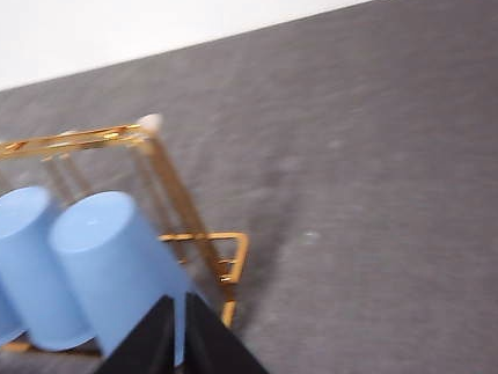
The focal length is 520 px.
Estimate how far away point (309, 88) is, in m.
0.585
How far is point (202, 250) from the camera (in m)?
0.386
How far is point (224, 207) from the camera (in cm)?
50.0
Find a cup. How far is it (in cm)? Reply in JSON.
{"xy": [12, 229], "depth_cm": 35.0}
